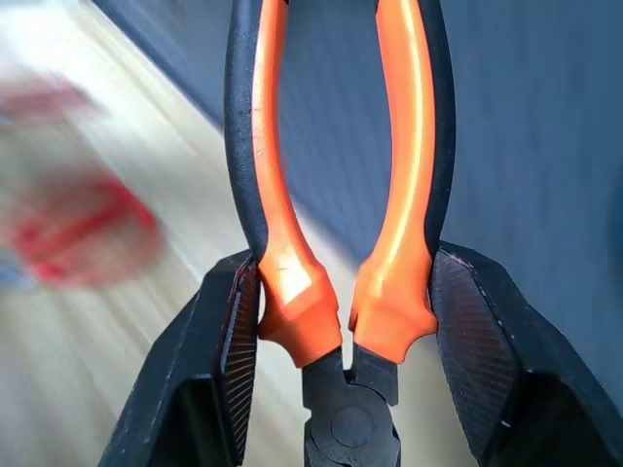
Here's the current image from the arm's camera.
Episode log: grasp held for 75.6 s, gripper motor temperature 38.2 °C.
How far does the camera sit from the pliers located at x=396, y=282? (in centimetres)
The camera sees the pliers located at x=396, y=282 at a depth of 8.3 centimetres.
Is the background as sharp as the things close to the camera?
No, the background is strongly blurred while the nearby things are much clearer.
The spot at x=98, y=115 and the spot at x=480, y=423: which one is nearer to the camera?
Between the spot at x=98, y=115 and the spot at x=480, y=423, the one closer to the camera is the spot at x=480, y=423.
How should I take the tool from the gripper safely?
Support it by its padded handles before the gripper opens, and keep your fingers away from its jaws.
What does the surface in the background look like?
Pale, wood-like surface beside a dark blue-grey area
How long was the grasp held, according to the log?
75.6 s
